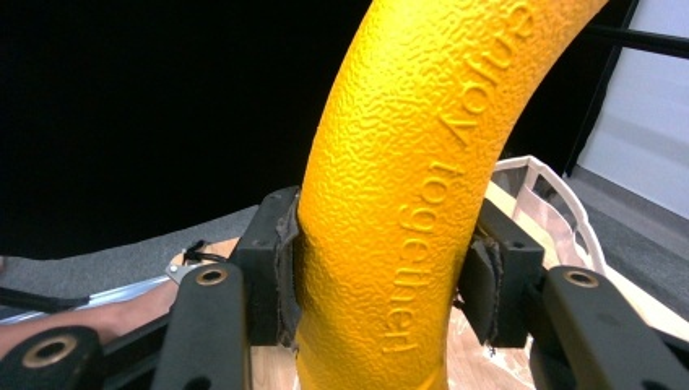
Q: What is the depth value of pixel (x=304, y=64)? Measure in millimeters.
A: around 1121 millimeters
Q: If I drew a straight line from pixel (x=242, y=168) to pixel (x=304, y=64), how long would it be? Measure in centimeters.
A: around 43.5 centimeters
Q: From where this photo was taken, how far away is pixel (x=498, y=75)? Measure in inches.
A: around 2.6 inches
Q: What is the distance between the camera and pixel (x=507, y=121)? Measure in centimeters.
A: around 7.1 centimeters
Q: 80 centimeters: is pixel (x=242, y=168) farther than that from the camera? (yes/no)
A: yes
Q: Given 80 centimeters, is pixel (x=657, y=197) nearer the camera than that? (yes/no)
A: no
